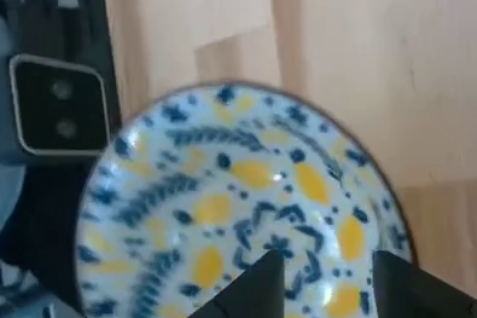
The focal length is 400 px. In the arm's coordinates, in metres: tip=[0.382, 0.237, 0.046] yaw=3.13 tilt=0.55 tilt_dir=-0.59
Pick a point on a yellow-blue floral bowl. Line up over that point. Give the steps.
Yellow-blue floral bowl: at (302, 240)
Spot straight below the gripper: (368, 245)
Offset right in the picture ≈ -0.025 m
Offset up in the picture ≈ 0.001 m
Picture right, in the arm's axes = (cos(yaw), sin(yaw)) = (cos(3.13), sin(3.13)) = (-1.000, 0.012)
Picture up, in the arm's axes = (-sin(yaw), cos(yaw)) = (-0.012, -1.000)
Move = offset right · picture right + offset up · picture up = -0.025 · (-1.000, 0.012) + 0.001 · (-0.012, -1.000) = (0.025, -0.001) m
Target = tip + move = (0.382, 0.237) + (0.025, -0.001) = (0.407, 0.236) m
Distance to move = √(0.025² + (-0.001)²) = 0.025 m
Lined up before moving (within 0.02 m)? 0.025 ≥ 0.02, so no
